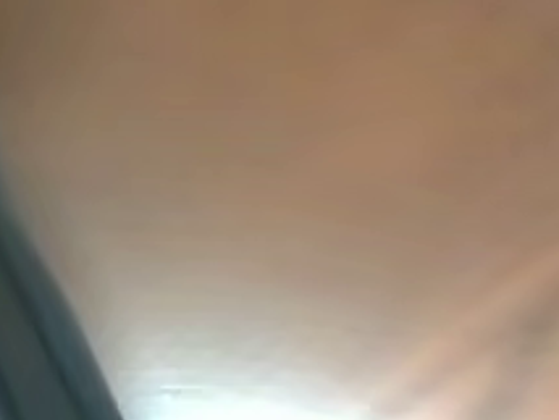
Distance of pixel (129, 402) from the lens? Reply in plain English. The depth is 21.9 centimetres.
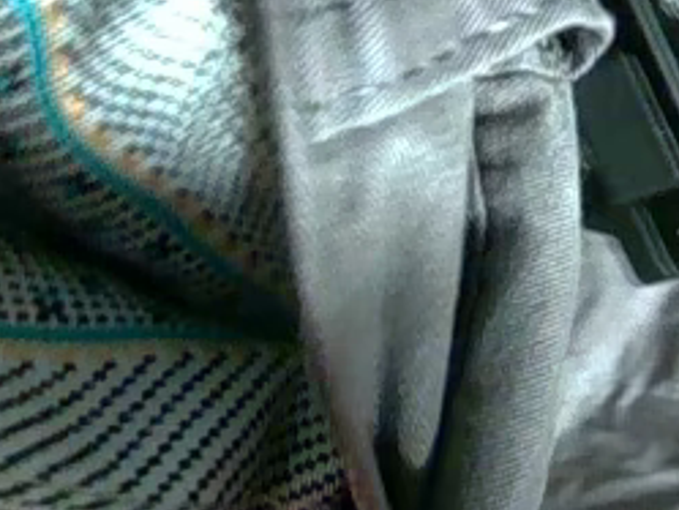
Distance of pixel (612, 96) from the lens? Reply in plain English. The depth is 15.7 centimetres.
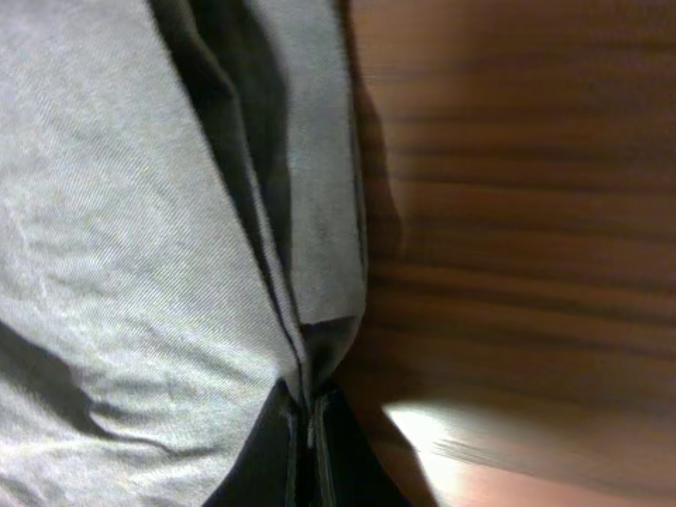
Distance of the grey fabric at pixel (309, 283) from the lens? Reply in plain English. The depth is 9.0 centimetres.
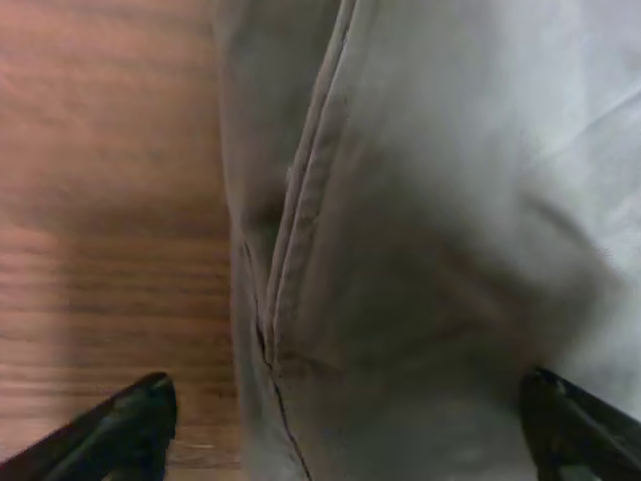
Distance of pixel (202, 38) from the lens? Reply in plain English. The depth is 12.0 centimetres.
